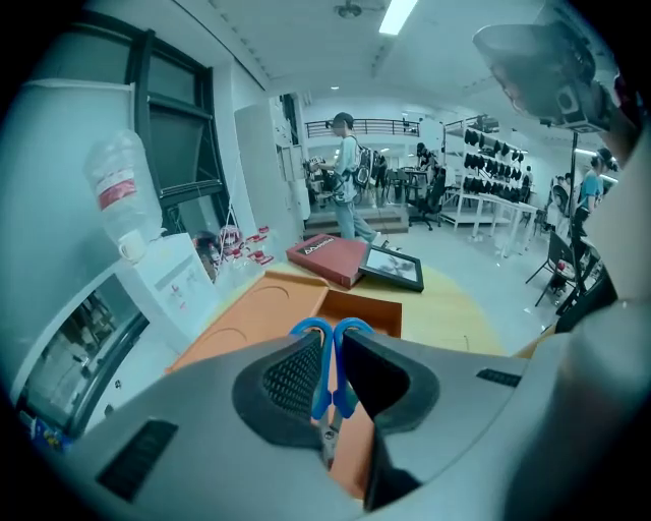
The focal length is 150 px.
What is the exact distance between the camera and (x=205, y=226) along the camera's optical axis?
1619mm

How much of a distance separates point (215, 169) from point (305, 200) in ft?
5.108

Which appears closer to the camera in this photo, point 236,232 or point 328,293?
point 328,293

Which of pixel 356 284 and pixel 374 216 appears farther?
pixel 374 216

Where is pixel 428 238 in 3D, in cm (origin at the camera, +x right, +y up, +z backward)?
(159.4, 31.5, -212.7)

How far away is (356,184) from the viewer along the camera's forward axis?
1.477m

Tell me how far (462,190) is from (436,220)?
73.8 centimetres

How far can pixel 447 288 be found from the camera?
0.988 feet

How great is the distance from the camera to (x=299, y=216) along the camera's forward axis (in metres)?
2.234

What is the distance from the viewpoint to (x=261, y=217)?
1.666 m

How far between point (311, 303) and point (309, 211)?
9.455ft

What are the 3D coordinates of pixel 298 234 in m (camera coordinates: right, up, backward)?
(-0.376, 0.331, -2.055)

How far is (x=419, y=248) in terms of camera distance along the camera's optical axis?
6.278 ft

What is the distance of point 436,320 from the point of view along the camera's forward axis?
0.237 metres

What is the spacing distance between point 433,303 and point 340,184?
4.699 ft

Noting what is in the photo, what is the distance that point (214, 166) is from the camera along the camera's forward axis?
129.8 centimetres

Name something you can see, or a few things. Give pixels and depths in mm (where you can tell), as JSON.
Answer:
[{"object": "box", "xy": [361, 311], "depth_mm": 263}, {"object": "scissors", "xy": [333, 335]}]

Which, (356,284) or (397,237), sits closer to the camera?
(356,284)
